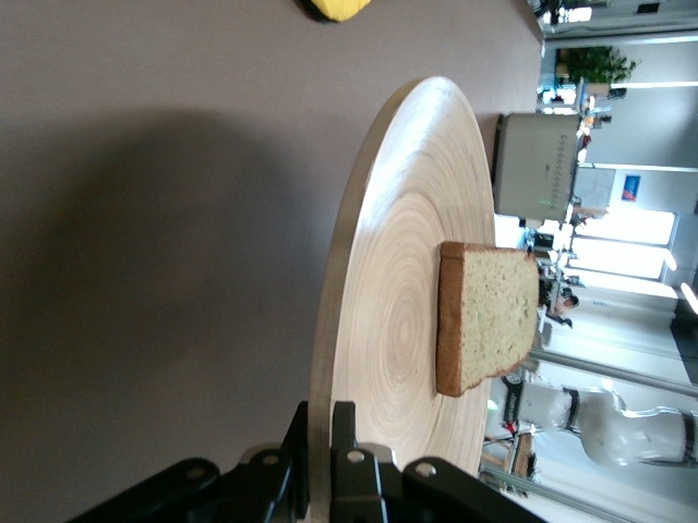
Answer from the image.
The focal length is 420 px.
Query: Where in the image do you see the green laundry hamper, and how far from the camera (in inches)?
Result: I'd need a view that shows the green laundry hamper, and this one doesn't.
